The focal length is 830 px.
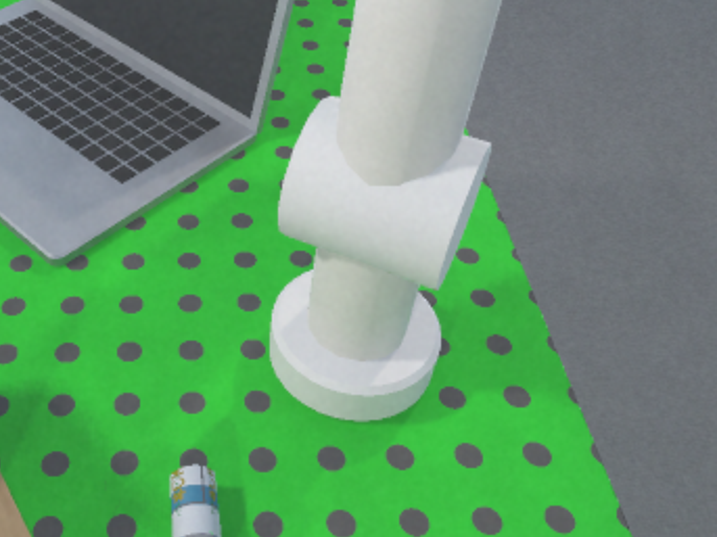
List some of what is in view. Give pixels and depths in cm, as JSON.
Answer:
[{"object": "battery", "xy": [195, 519], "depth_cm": 44.1}, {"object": "laptop", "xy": [111, 34], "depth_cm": 75.3}]

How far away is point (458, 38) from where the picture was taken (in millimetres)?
368

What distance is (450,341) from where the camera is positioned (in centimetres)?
58.6

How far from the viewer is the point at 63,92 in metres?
0.699

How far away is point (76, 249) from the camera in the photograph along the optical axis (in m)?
0.581

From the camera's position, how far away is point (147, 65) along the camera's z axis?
74.1cm

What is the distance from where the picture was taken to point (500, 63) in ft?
7.868

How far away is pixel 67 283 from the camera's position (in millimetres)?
570
